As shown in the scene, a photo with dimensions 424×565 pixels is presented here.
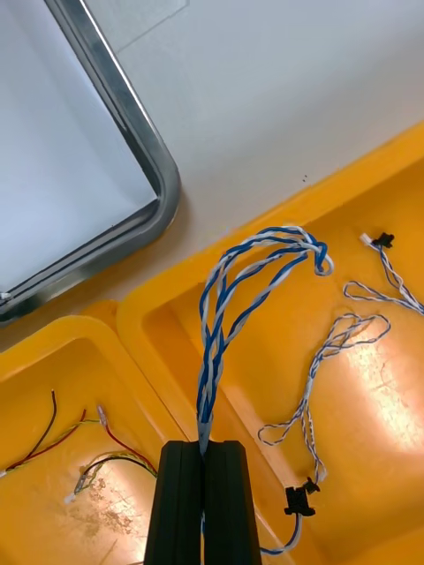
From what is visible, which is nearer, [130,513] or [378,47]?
[378,47]

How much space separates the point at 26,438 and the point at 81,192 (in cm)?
21.9

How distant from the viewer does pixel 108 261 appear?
9.35 inches

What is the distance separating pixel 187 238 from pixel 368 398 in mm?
198

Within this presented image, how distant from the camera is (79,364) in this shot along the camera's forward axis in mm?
288

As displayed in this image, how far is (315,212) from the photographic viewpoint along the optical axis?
0.193 meters

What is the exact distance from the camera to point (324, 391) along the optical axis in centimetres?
28.5

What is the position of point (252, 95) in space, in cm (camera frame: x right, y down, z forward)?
(3.3, -13.1, 24.3)

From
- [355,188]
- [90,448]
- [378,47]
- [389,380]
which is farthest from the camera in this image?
[90,448]

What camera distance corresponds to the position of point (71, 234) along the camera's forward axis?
0.264m

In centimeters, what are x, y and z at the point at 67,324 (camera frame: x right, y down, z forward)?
(-8.3, 2.6, 21.1)

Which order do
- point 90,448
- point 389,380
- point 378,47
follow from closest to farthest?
point 378,47 → point 389,380 → point 90,448

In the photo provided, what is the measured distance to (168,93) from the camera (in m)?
0.243

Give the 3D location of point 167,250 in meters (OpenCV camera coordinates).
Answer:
(-0.029, -0.025, 0.269)

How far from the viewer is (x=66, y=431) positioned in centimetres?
30.1

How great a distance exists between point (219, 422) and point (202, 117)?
21.9 centimetres

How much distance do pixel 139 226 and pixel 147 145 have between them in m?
0.057

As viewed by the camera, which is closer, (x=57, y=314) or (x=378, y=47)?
(x=378, y=47)

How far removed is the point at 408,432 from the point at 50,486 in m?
0.318

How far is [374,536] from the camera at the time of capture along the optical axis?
31.5cm

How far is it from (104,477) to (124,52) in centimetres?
34.3

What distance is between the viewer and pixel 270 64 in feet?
0.780

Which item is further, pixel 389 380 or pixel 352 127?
pixel 389 380
